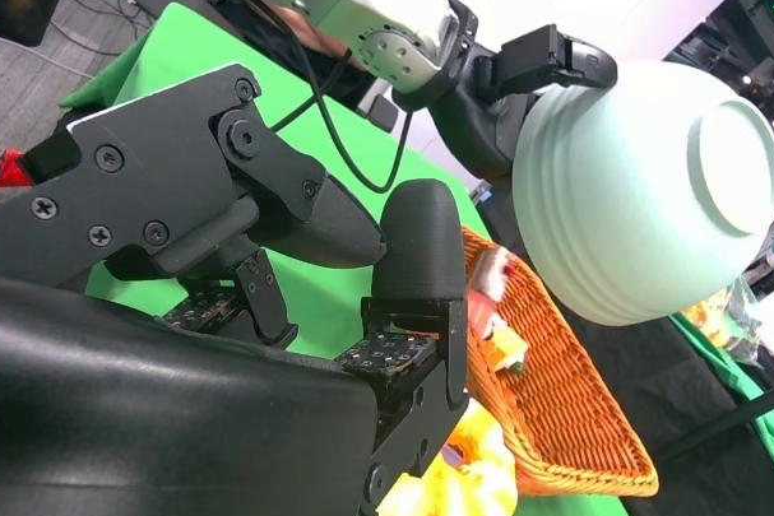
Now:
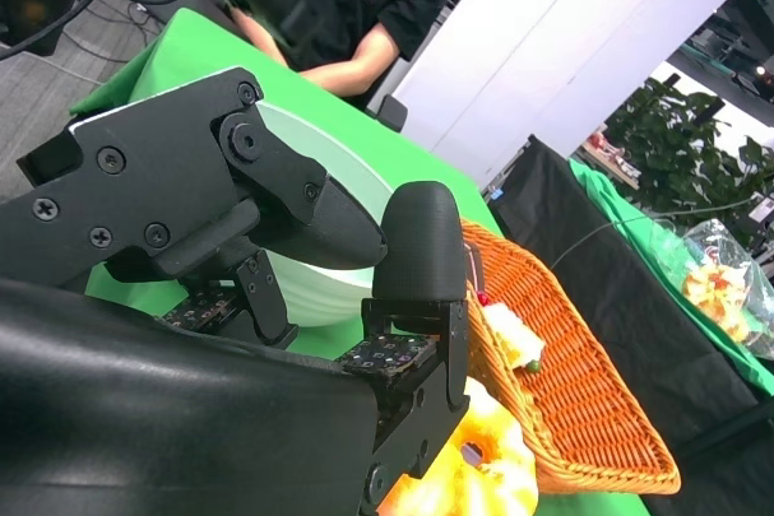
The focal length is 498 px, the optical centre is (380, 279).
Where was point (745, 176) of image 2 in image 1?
hidden
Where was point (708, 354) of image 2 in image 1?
[690, 359]
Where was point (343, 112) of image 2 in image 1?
[335, 112]
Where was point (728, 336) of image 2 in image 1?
[710, 342]
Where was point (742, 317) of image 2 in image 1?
[723, 323]
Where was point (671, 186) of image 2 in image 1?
hidden
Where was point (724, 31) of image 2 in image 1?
[713, 40]
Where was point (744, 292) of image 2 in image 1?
[725, 298]
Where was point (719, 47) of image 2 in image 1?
[707, 56]
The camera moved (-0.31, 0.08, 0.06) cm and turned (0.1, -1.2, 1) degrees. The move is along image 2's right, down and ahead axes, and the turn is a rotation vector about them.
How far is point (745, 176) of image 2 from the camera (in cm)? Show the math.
Match in image 1: hidden, so can't triangulate
Estimated depth ≈ 346.5 cm
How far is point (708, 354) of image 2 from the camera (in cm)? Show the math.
Match in image 1: (690, 359)
Lens distortion: small
Without the rotation = (690, 359) rotated by (-0.1, 1.2, -1) degrees = (706, 355)
Disparity in x = 706 − 708 = -2 px, too small to triangulate
Estimated depth ≈ 80.4 cm
